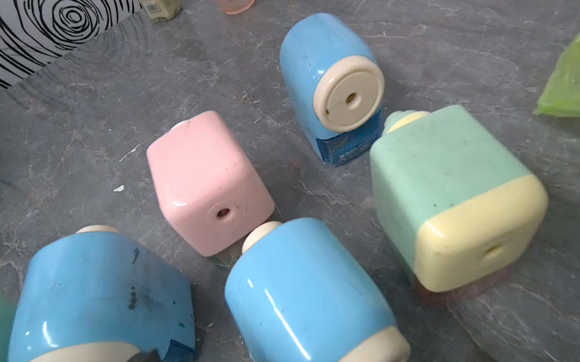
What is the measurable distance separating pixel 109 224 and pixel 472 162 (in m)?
0.29

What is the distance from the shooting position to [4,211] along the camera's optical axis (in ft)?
1.14

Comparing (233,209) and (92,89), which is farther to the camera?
(92,89)

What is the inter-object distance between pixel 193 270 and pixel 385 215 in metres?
0.15

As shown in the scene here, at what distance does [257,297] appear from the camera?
0.402ft

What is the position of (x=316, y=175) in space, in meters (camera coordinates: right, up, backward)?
(0.022, 0.004, -0.254)

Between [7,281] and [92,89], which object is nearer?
[7,281]

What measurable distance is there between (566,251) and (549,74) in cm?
14.6

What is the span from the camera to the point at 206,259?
0.790ft

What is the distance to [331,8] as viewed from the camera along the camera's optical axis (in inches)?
15.35

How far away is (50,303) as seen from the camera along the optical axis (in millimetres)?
149

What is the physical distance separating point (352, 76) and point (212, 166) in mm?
97

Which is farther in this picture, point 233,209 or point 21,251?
point 21,251

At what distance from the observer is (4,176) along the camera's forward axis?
0.39m

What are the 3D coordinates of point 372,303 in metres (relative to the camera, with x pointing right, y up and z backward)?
(0.030, -0.042, -0.113)

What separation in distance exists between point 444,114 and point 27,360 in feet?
0.70

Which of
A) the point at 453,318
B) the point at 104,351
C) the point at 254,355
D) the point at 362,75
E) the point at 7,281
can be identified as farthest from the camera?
the point at 7,281

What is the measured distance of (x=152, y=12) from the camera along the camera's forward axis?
0.50 metres

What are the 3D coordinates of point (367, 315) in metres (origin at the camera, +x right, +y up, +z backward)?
(0.028, -0.044, -0.109)

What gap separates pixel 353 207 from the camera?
227 millimetres

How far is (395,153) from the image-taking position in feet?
0.48

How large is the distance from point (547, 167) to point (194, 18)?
471 mm

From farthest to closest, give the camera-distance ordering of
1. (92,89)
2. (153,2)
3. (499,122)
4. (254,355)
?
(153,2), (92,89), (499,122), (254,355)
